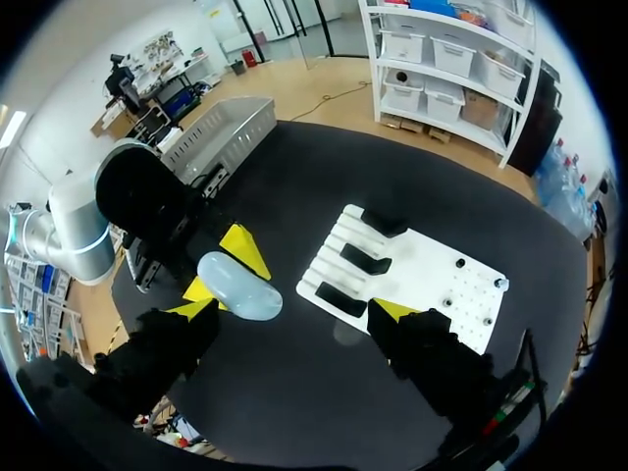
Input: does point x=437, y=90 sit closer to the lens than point x=299, y=57 does
A) Yes
B) No
Output: A)
Input: point x=418, y=316 vs the case at pixel x=239, y=287, which is further away
A) point x=418, y=316
B) the case at pixel x=239, y=287
Output: B)
Input: Could you estimate how far point x=327, y=74 is from the camera?
A) 0.560 m
B) 0.286 m
C) 1.097 m
D) 2.149 m
Output: D)
Input: Estimate the real-world distance between the case at pixel x=239, y=287 and point x=327, y=74.
A) 1.945 m
B) 4.400 m
C) 6.619 m
D) 2.925 m
Output: D)
Input: Please tell me the depth of point x=467, y=146 as seen from the camera.
A) 2.059 m
B) 1.145 m
Output: B)
Input: What is the direct line distance between point x=467, y=146 and point x=345, y=139?
A) 1.498 m
B) 0.816 m
Output: A)
